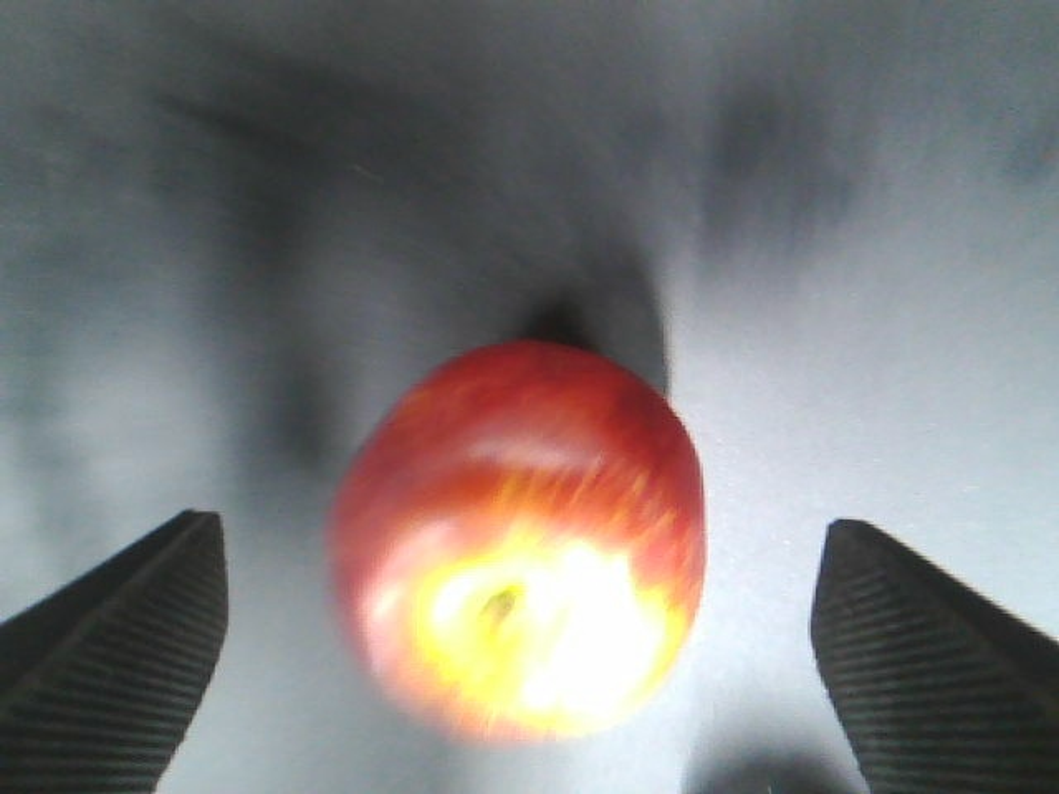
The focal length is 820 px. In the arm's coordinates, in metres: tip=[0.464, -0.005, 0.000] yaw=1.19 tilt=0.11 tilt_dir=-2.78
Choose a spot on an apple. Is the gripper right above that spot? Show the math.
Apple: at (520, 521)
Spot straight below the gripper: (539, 502)
Gap right in the picture: about -0.003 m
Gap up in the picture: about -0.003 m
Picture right, in the arm's axes = (cos(yaw), sin(yaw)) = (cos(1.19), sin(1.19)) = (0.372, 0.928)
Picture up, in the arm's axes = (-sin(yaw), cos(yaw)) = (-0.928, 0.372)
Move = gap right * picture right + gap up * picture up = -0.003 * (0.372, 0.928) + (-0.003) * (-0.928, 0.372) = (0.002, -0.004) m
Target = tip + move = (0.464, -0.005) + (0.002, -0.004) = (0.466, -0.009) m
Distance to move = sqrt(0.002^2 + (-0.004)^2) = 0.004 m
Lined up (within 0.02 m)? 0.004 < 0.02, so yes
